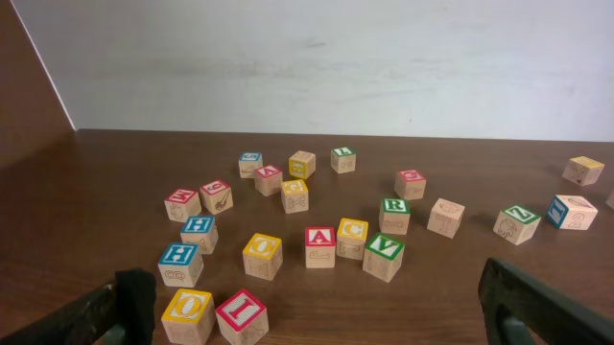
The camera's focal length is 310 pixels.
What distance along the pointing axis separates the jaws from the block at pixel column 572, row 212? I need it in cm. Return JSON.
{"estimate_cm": 23.0}

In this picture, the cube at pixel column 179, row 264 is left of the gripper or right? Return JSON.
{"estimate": "left"}

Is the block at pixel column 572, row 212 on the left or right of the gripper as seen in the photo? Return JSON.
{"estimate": "right"}

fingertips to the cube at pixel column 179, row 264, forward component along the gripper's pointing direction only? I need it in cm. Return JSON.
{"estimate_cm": 14.9}

